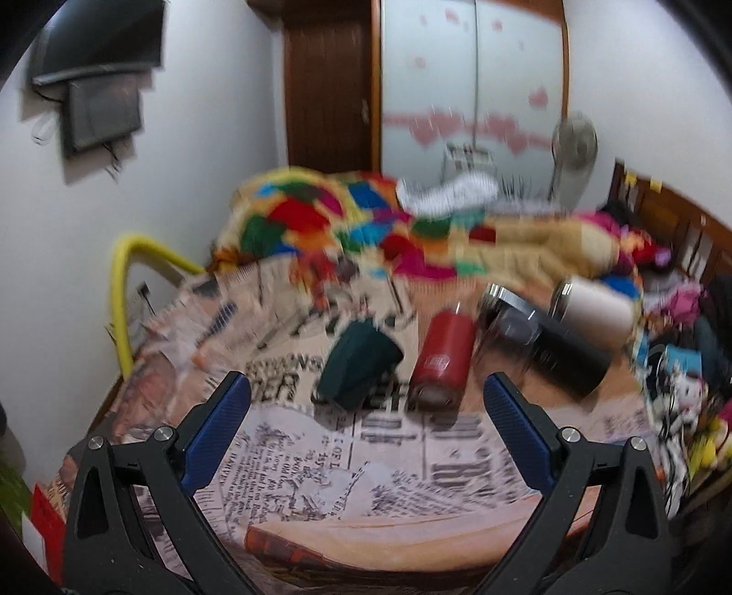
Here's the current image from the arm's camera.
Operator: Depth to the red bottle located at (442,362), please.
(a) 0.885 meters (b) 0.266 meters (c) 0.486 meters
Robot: b
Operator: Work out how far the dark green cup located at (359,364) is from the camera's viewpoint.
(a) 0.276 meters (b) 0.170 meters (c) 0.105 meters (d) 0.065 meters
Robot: a
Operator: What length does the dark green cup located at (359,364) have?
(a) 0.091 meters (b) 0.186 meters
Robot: a
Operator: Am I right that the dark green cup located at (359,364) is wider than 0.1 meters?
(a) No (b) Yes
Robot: a
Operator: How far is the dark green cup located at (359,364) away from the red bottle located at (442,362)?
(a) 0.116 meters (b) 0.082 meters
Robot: b
